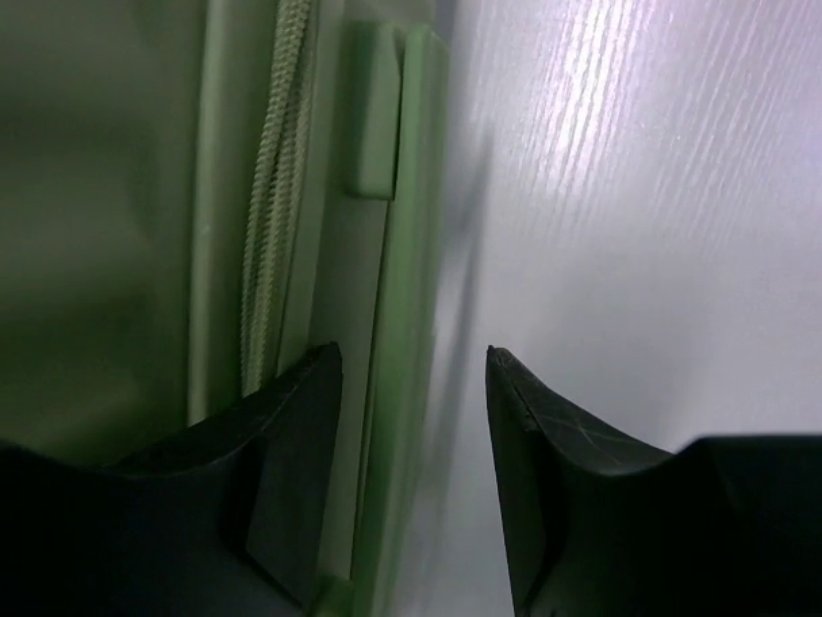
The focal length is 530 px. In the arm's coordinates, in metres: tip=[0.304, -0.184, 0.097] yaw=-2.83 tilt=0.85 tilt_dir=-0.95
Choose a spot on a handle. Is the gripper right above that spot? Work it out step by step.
Handle: at (410, 238)
Where the gripper would land: (413, 358)
Gap right in the image ≈ 0.000 m
Gap up in the image ≈ 0.034 m
Image right, in the arm's axes = (cos(yaw), sin(yaw)) = (cos(-2.83), sin(-2.83)) = (-0.952, -0.307)
Image up, in the arm's axes = (-sin(yaw), cos(yaw)) = (0.307, -0.952)
Move = gap right × image right + gap up × image up = 0.000 × (-0.952, -0.307) + 0.034 × (0.307, -0.952) = (0.010, -0.032) m
Target = tip + move = (0.304, -0.184) + (0.010, -0.032) = (0.314, -0.216) m
Distance to move = √(0.010² + (-0.032)²) = 0.034 m
Lined up (within 0.02 m)? 0.034 ≥ 0.02, so no
